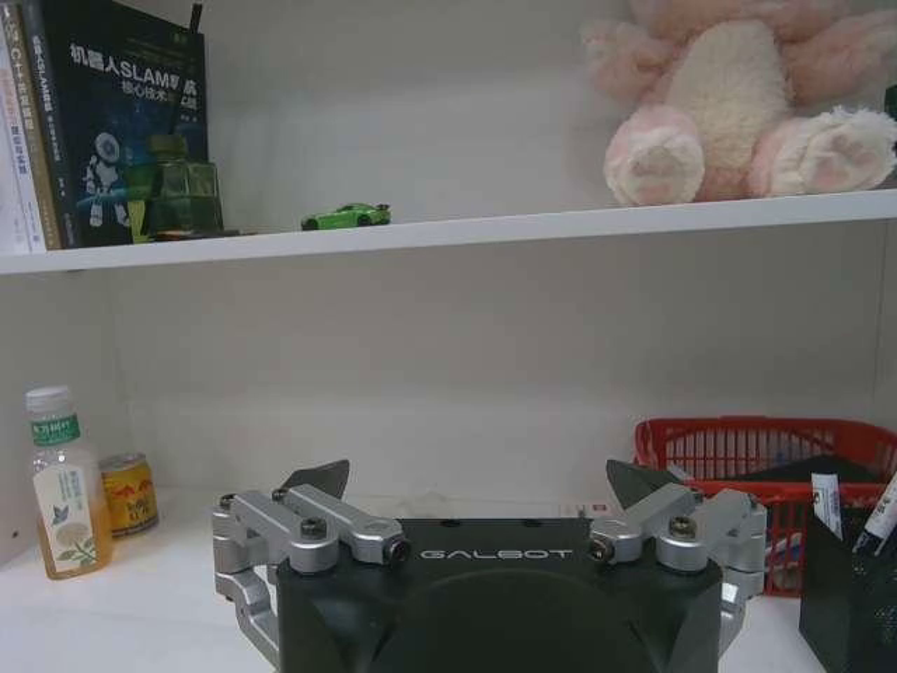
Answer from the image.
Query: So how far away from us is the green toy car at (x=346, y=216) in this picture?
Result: 49.0 centimetres, roughly.
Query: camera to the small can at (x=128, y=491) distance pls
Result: Approximately 65.8 centimetres.
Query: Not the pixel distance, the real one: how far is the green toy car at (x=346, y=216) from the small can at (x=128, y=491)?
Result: 44.7 centimetres
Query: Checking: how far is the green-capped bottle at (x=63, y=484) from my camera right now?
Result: 57.6 centimetres or so.
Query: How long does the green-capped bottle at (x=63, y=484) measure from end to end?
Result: Around 20.5 centimetres long.
